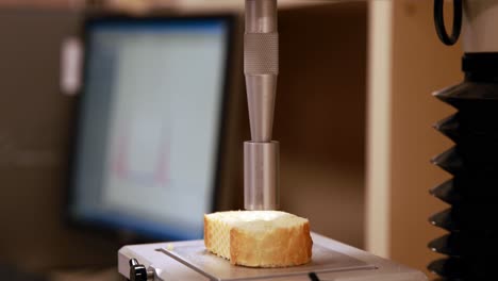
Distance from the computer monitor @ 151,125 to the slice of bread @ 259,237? 0.84 m
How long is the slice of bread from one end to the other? 0.10 m
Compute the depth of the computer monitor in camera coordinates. 2.12 m
